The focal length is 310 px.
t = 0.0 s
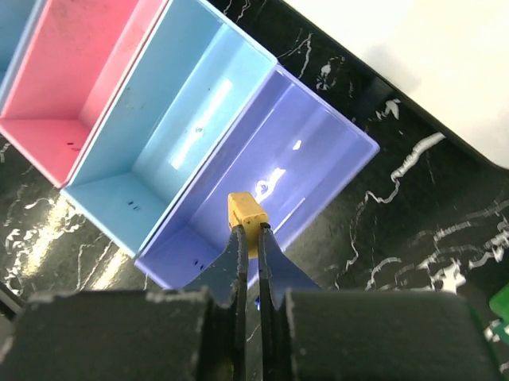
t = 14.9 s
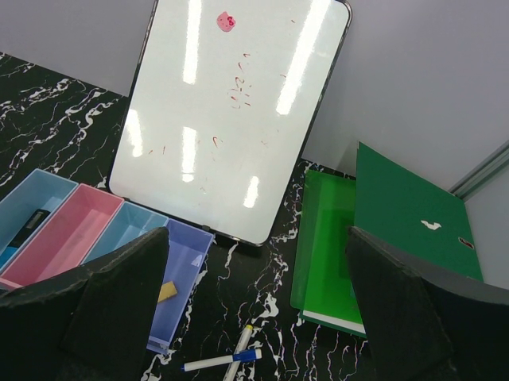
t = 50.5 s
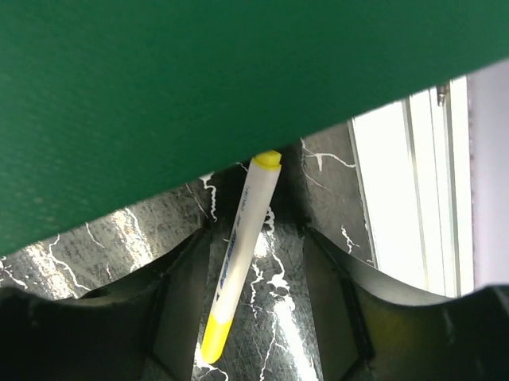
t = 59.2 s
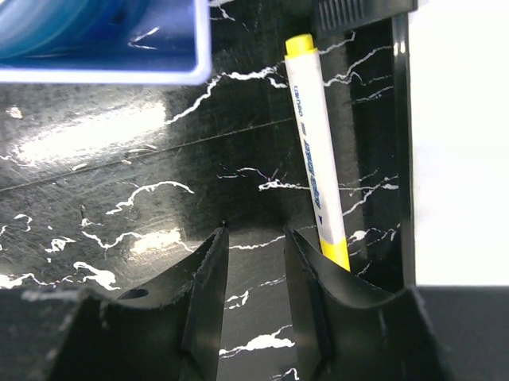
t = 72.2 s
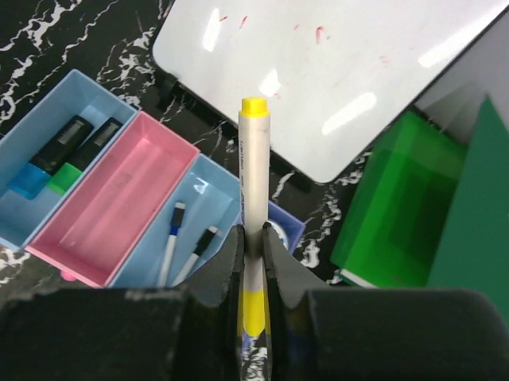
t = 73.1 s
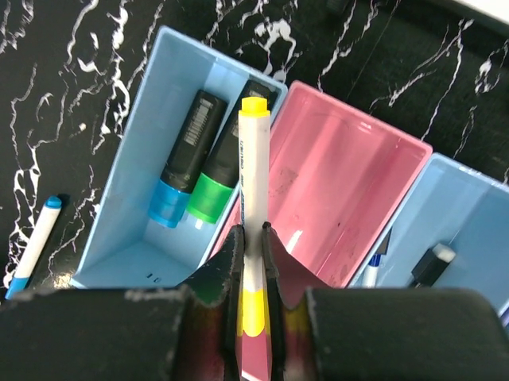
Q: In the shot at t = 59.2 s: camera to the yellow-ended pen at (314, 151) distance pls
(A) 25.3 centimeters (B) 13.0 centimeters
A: (B)
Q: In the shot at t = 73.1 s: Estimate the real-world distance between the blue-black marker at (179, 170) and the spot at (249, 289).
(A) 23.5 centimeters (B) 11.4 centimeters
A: (B)
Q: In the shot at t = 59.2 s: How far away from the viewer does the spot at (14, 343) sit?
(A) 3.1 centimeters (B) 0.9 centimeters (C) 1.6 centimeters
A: (A)
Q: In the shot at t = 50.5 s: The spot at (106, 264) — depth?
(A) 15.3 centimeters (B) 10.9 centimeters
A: (A)
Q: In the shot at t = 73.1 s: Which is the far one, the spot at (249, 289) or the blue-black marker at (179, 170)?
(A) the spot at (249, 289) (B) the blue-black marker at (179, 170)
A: (B)
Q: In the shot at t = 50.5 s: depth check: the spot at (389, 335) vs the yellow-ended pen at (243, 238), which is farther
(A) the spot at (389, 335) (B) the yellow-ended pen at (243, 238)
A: (B)
